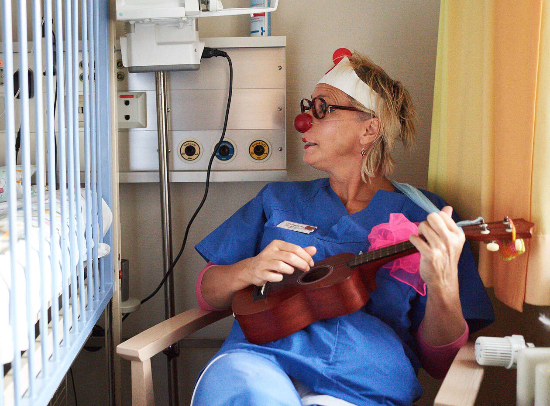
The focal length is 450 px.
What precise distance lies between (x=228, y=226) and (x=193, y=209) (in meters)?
0.44

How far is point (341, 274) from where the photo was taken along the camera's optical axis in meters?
1.06

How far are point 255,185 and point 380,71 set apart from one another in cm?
66

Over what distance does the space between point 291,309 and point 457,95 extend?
0.79 metres

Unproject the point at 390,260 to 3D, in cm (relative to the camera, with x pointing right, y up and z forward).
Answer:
(27, -13, 104)

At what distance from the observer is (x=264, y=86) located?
1.63m

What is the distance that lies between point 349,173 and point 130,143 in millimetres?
822

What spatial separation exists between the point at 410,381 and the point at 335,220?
18.7 inches

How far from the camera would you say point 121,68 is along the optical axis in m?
1.62

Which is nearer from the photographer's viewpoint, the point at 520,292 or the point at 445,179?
the point at 520,292

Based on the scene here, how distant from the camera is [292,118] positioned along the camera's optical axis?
1750 mm

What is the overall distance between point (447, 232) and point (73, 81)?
1019mm

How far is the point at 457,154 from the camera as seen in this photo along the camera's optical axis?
1.34 metres

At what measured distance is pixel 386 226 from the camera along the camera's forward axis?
44.8 inches

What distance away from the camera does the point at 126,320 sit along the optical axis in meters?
1.82

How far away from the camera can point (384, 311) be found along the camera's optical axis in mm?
1211

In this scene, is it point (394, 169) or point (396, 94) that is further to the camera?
point (394, 169)

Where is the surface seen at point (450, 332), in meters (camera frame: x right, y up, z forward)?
(0.43, -0.31, 1.09)

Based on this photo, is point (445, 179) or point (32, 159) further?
point (32, 159)

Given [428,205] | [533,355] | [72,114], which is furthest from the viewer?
[428,205]

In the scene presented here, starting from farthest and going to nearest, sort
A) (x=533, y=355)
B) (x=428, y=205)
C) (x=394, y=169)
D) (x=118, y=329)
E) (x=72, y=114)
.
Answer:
1. (x=394, y=169)
2. (x=118, y=329)
3. (x=428, y=205)
4. (x=72, y=114)
5. (x=533, y=355)

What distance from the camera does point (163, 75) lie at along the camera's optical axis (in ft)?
5.07

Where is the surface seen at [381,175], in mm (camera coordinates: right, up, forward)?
(342, 87, 1432)
